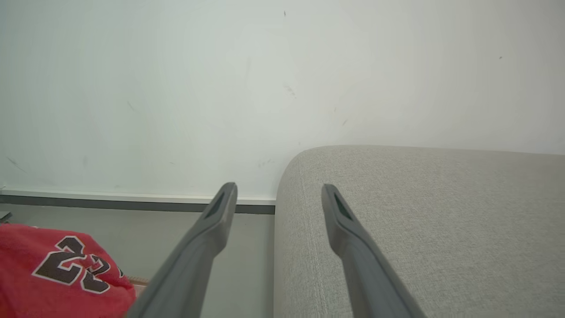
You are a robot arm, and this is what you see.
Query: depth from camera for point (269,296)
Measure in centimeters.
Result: approximately 49.6 cm
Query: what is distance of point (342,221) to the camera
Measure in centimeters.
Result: approximately 8.5 cm
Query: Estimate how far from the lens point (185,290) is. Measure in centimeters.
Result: approximately 6.1 cm
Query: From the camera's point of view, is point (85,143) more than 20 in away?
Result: yes
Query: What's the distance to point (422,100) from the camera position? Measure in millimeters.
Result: approximately 553 mm
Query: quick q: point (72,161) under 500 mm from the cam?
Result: no
